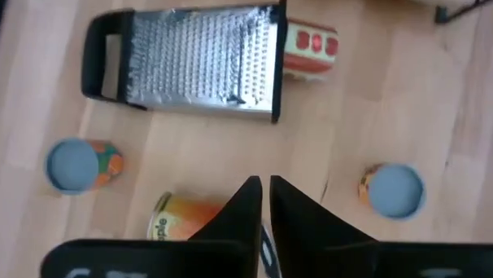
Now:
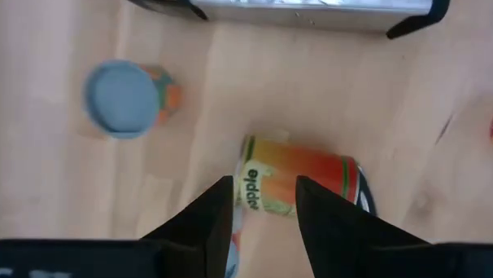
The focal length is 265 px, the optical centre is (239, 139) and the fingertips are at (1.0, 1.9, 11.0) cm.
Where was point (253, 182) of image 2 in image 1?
[163, 229]
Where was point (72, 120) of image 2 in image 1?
[36, 181]
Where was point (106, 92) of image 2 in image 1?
[62, 160]
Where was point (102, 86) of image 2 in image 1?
[60, 156]
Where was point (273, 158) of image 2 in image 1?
[181, 210]
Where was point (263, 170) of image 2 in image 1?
[171, 219]
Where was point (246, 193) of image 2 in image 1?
[157, 237]
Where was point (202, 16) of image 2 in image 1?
[142, 108]
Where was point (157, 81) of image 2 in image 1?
[102, 153]
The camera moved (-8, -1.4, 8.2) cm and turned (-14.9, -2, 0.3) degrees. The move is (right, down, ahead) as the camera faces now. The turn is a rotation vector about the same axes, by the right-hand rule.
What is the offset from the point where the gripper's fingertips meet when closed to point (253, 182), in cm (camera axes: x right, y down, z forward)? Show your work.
Match in image 1: (163, 229)
Lens distortion: small
Without the rotation = (163, 229) rotated by (14.9, 2, -0.3) degrees = (177, 157)
Parallax in x = 177 - 253 = -76 px
Pixels from centre = 177 - 239 = -62 px
Depth = (focal length * move right - pixels from centre * move ahead) / parallax = (265 * (-8) - (-62) * 8.2) / (-76) = (-2120 - (-508.4)) / (-76) = -1611.6 / (-76) = 21.2 cm
Right of the camera = (x - centre x) * depth / focal length = (253 - 239) * 21.2 / 265 = 1.1 cm
Down from the camera = (y - centre y) * depth / focal length = (182 - 139) * 21.2 / 265 = 3.4 cm
Offset = (right, down, depth) - fingertips = (1.1, 3.4, 21.2) - (1.0, 1.9, 11.0) = (0.1, 1.5, 10.2) cm
Between the fingers? no
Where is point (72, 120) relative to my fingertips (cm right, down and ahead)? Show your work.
Match in image 1: (36, 181)
Lens distortion: small, but there's too little parallax to triangulate reliably
Depth by eye ≈ 27.4 cm
Right of the camera = (x - centre x) * depth / focal length = (72 - 239) * 27.4 / 265 = -17.3 cm
Down from the camera = (y - centre y) * depth / focal length = (120 - 139) * 27.4 / 265 = -2.0 cm
Offset = (right, down, depth) - fingertips = (-17.3, -2.0, 27.4) - (1.0, 1.9, 11.0) = (-18.3, -3.9, 16.4) cm
Between the fingers? no
